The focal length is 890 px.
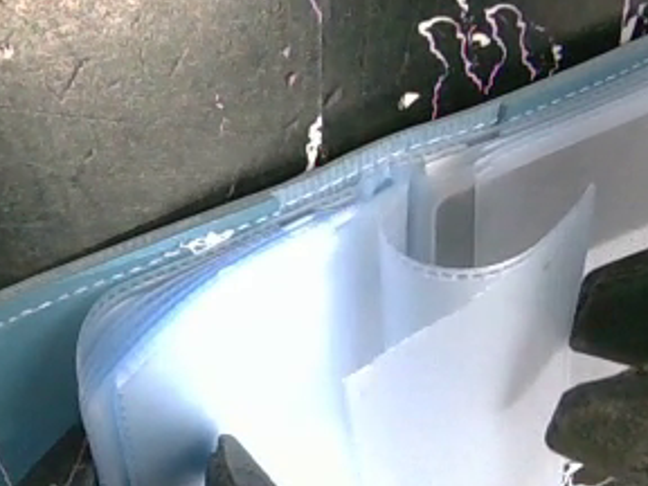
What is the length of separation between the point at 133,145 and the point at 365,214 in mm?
40

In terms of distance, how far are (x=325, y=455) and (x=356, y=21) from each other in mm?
74

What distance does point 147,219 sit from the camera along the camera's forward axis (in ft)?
0.435

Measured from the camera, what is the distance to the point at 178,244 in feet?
0.442

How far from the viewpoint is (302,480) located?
0.155 metres

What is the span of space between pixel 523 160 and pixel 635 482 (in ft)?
0.185

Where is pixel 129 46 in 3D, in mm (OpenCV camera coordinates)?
(-26, -26, 119)

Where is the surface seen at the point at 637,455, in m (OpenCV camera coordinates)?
(0.045, 0.031, 0.135)

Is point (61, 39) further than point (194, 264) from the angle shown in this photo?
No

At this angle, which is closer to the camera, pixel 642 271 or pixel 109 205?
pixel 109 205

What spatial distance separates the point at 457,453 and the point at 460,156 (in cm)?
5.7

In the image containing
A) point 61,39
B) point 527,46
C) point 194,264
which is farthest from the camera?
point 527,46

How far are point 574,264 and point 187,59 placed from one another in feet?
0.279

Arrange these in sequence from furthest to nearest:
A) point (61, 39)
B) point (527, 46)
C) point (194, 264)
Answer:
point (527, 46), point (194, 264), point (61, 39)

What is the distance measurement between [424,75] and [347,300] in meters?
0.038

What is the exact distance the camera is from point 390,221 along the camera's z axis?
15.0 centimetres

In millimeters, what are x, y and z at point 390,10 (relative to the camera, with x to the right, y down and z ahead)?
(9, -35, 141)

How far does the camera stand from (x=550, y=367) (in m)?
0.173

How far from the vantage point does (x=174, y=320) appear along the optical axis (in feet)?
0.404

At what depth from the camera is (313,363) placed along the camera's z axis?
0.148 meters

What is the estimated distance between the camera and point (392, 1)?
14.1cm

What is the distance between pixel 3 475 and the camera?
135 mm

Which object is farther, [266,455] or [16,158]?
[266,455]
